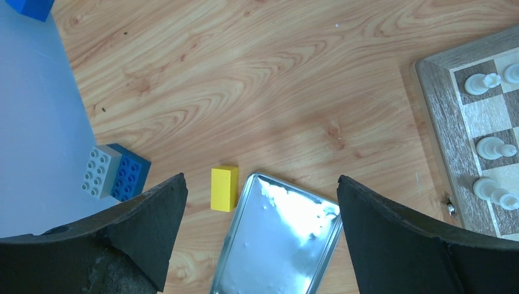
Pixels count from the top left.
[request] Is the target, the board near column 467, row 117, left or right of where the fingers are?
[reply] right
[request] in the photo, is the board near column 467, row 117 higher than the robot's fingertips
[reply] yes
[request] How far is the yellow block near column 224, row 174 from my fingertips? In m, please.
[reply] 0.162
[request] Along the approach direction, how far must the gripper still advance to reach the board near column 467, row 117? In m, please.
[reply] 0.089
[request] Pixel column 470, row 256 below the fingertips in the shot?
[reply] yes
